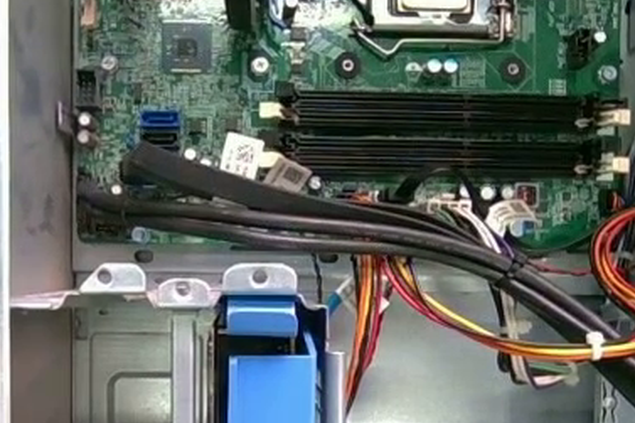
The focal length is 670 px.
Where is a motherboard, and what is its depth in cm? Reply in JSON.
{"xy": [330, 39], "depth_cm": 29.4}
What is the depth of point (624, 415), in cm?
26.0
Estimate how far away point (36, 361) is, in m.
0.252
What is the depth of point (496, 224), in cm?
28.6
